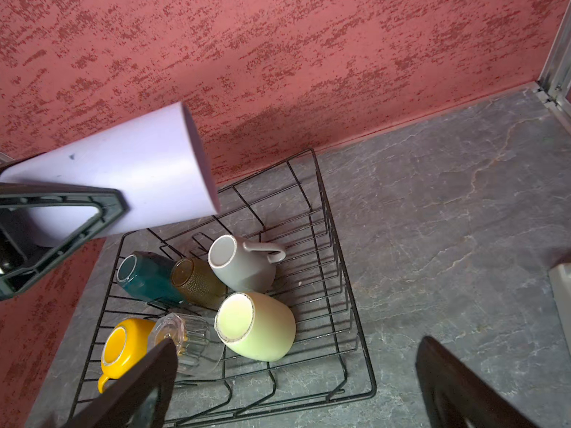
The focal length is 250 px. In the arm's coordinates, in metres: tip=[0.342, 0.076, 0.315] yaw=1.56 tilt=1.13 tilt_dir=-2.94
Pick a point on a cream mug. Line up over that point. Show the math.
Cream mug: pixel (242, 265)
Spot straight below the gripper: (373, 383)
Offset right in the picture ≈ -0.168 m
Offset up in the picture ≈ 0.142 m
Picture right, in the arm's axes = (cos(yaw), sin(yaw)) = (cos(1.56), sin(1.56)) = (0.011, 1.000)
Picture up, in the arm's axes = (-sin(yaw), cos(yaw)) = (-1.000, 0.011)
Move = offset right × picture right + offset up × picture up = -0.168 × (0.011, 1.000) + 0.142 × (-1.000, 0.011) = (-0.144, -0.166) m
Target = tip + move = (0.342, 0.076) + (-0.144, -0.166) = (0.198, -0.090) m
Distance to move = √((-0.144)² + (-0.166)²) = 0.220 m
Lined up to begin with (within 0.02 m)? 0.220 ≥ 0.02, so no
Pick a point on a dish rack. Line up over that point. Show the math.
Dish rack: pixel (325, 374)
Spot straight below the gripper: (373, 383)
Offset right in the picture ≈ -0.085 m
Offset up in the picture ≈ 0.016 m
Picture right, in the arm's axes = (cos(yaw), sin(yaw)) = (cos(1.56), sin(1.56)) = (0.011, 1.000)
Picture up, in the arm's axes = (-sin(yaw), cos(yaw)) = (-1.000, 0.011)
Move = offset right × picture right + offset up × picture up = -0.085 × (0.011, 1.000) + 0.016 × (-1.000, 0.011) = (-0.017, -0.085) m
Target = tip + move = (0.342, 0.076) + (-0.017, -0.085) = (0.325, -0.009) m
Distance to move = √((-0.017)² + (-0.085)²) = 0.087 m
Lined up to begin with (within 0.02 m)? 0.087 ≥ 0.02, so no
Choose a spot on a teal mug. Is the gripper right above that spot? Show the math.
Teal mug: pixel (145, 269)
Spot straight below the gripper: (373, 383)
Offset right in the picture ≈ -0.356 m
Offset up in the picture ≈ 0.159 m
Picture right, in the arm's axes = (cos(yaw), sin(yaw)) = (cos(1.56), sin(1.56)) = (0.011, 1.000)
Picture up, in the arm's axes = (-sin(yaw), cos(yaw)) = (-1.000, 0.011)
Move = offset right × picture right + offset up × picture up = -0.356 × (0.011, 1.000) + 0.159 × (-1.000, 0.011) = (-0.163, -0.354) m
Target = tip + move = (0.342, 0.076) + (-0.163, -0.354) = (0.179, -0.278) m
Distance to move = √((-0.163)² + (-0.354)²) = 0.390 m
Lined up (within 0.02 m)? 0.390 ≥ 0.02, so no
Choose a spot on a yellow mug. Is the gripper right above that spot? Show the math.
Yellow mug: pixel (127, 339)
Spot straight below the gripper: (373, 383)
Offset right in the picture ≈ -0.348 m
Offset up in the picture ≈ 0.055 m
Picture right, in the arm's axes = (cos(yaw), sin(yaw)) = (cos(1.56), sin(1.56)) = (0.011, 1.000)
Picture up, in the arm's axes = (-sin(yaw), cos(yaw)) = (-1.000, 0.011)
Move = offset right × picture right + offset up × picture up = -0.348 × (0.011, 1.000) + 0.055 × (-1.000, 0.011) = (-0.059, -0.347) m
Target = tip + move = (0.342, 0.076) + (-0.059, -0.347) = (0.283, -0.271) m
Distance to move = √((-0.059)² + (-0.347)²) = 0.352 m
Lined up (within 0.02 m)? 0.352 ≥ 0.02, so no
